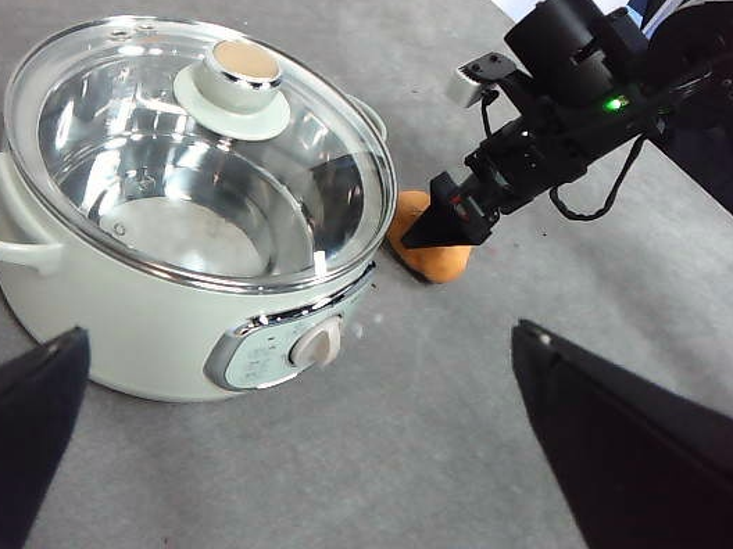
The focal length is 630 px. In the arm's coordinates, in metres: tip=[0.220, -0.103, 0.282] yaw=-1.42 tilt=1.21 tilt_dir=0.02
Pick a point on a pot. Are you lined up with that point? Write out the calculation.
Pot: at (125, 314)
Going straight down, the gripper lands: below the image
Offset right in the image ≈ -0.039 m
Offset up in the image ≈ 0.127 m
Image right, in the arm's axes = (cos(yaw), sin(yaw)) = (cos(-1.42), sin(-1.42)) = (0.150, -0.989)
Image up, in the arm's axes = (-sin(yaw), cos(yaw)) = (0.989, 0.150)
Move = offset right × image right + offset up × image up = -0.039 × (0.150, -0.989) + 0.127 × (0.989, 0.150) = (0.120, 0.058) m
Target = tip + move = (0.220, -0.103) + (0.120, 0.058) = (0.340, -0.045) m
Length of the move = √(0.120² + 0.058²) = 0.133 m
Lined up (within 0.02 m)? 0.133 ≥ 0.02, so no
